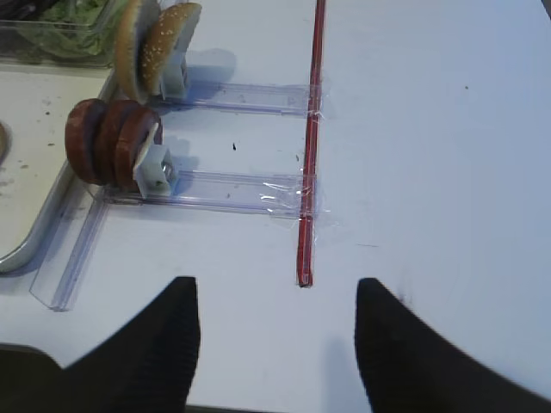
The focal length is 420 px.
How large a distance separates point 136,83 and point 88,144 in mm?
82

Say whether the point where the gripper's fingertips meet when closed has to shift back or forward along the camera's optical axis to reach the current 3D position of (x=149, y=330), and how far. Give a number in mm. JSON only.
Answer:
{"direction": "back", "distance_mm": 32}

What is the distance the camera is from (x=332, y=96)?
0.414 metres

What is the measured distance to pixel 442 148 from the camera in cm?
37.4

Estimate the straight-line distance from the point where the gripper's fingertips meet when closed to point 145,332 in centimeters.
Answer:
4.3

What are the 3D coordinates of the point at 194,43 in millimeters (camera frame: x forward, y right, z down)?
(463, -92, -164)

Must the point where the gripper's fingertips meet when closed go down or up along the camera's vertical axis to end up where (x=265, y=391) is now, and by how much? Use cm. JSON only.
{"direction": "down", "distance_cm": 8.8}

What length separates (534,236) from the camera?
32.2 centimetres

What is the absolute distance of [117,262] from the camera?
31.0cm

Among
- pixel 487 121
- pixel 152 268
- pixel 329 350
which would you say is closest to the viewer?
pixel 329 350

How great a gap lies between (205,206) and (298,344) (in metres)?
0.130

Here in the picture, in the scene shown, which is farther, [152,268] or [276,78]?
[276,78]

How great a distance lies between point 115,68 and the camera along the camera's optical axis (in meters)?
0.350

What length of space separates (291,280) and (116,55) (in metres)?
0.228

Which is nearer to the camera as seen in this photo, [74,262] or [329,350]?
[329,350]

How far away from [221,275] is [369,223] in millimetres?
121

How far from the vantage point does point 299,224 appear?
1.079 feet

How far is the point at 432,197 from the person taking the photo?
1.126ft

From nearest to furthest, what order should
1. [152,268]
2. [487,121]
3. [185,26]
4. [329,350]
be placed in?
1. [329,350]
2. [152,268]
3. [185,26]
4. [487,121]

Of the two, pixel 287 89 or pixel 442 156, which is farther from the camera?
pixel 287 89

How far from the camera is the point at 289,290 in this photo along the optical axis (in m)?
0.297

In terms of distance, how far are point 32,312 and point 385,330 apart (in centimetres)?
27.8

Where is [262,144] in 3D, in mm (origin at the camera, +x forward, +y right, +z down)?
(378, -14, -44)

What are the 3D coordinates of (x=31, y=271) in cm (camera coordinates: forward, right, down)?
(30.6, -17.8, 5.6)

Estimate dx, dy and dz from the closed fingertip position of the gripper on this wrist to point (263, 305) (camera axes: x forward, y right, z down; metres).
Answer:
(0.171, -0.009, 0.045)

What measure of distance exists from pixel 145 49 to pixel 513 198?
0.323 m

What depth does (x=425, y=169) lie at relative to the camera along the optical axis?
0.360 metres
